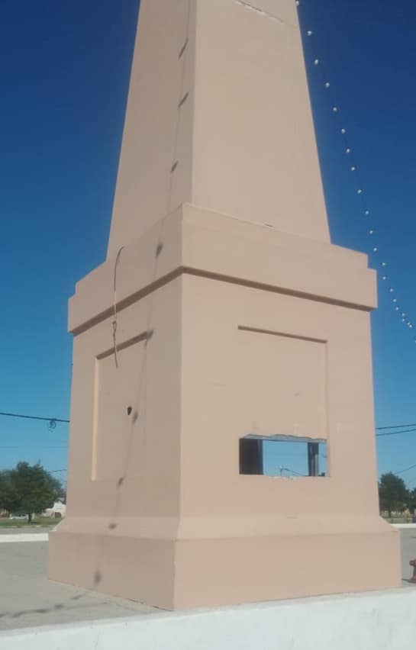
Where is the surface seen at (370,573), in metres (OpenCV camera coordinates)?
(1.42, 2.17, 6.46)

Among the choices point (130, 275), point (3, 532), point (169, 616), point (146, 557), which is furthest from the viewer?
point (3, 532)

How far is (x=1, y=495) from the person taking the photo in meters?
60.0

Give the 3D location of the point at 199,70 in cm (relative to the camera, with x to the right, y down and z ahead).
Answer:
(-8, -239, 695)

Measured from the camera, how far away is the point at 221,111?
274 inches

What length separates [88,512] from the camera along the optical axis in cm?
713

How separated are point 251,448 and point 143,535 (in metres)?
1.60

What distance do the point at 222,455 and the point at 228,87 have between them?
354 centimetres

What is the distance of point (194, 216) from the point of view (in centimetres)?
622

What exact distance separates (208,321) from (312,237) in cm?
180

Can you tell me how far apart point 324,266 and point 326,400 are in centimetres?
125

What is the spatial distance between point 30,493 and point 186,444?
185 ft

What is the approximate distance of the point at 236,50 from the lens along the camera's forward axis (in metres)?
7.32

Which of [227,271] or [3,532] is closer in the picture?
[227,271]

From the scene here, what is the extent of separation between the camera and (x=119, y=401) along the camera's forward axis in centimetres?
696

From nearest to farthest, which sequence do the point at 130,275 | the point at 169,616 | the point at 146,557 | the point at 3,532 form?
1. the point at 169,616
2. the point at 146,557
3. the point at 130,275
4. the point at 3,532

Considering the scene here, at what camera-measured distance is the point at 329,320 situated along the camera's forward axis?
6.89 metres

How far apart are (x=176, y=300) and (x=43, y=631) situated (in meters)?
2.71

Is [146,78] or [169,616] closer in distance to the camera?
[169,616]

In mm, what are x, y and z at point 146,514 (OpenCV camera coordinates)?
(-499, 1551, 6059)

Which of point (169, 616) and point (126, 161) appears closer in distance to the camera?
point (169, 616)

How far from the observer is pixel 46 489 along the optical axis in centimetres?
5953

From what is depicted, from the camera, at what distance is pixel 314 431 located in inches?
260
